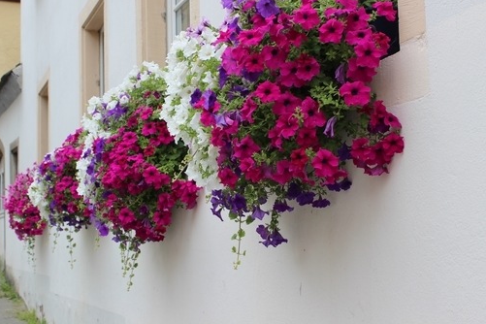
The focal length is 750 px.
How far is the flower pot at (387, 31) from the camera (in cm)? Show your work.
Endpoints: (382, 16), (384, 58)
True span ≈ 14.2 cm
Apparent span = √((384 − 382)² + (58 − 16)²) = 42 px
Depth = focal length × true span ÷ apparent span = 750 × 14.2 ÷ 42 = 253.6 cm
